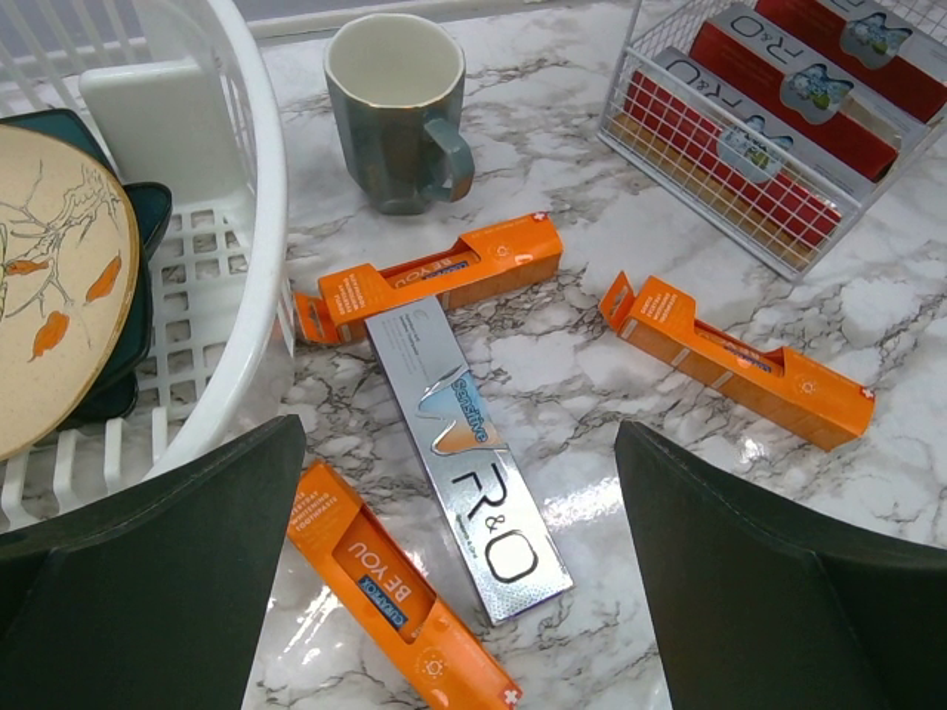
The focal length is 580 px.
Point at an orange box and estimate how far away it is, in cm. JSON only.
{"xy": [784, 385], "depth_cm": 35.6}
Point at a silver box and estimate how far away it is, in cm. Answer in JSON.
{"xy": [511, 555], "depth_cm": 29.7}
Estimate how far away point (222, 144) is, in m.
0.380
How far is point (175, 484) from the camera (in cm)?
10.1
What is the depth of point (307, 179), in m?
0.439
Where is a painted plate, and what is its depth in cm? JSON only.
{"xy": [67, 218], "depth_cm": 32.0}
